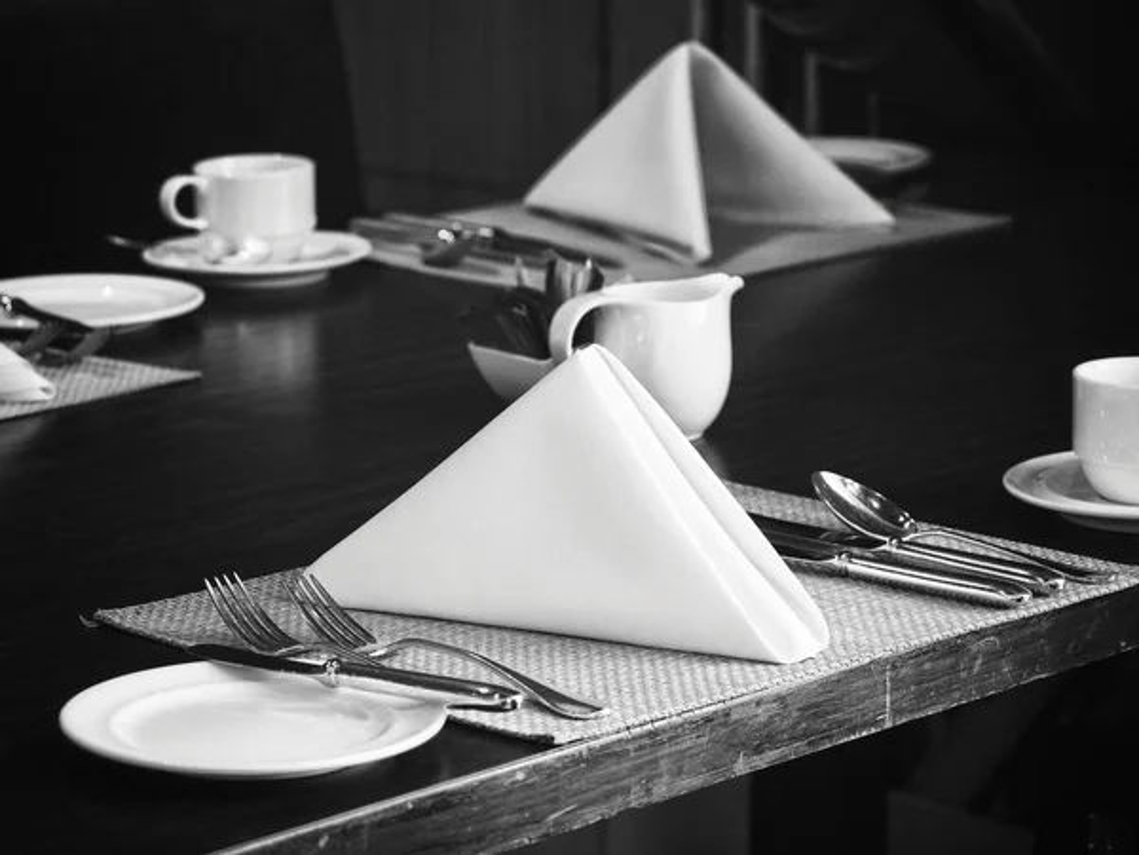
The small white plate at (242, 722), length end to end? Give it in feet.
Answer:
~0.5 ft
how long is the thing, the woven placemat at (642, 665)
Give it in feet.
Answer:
~1.5 ft
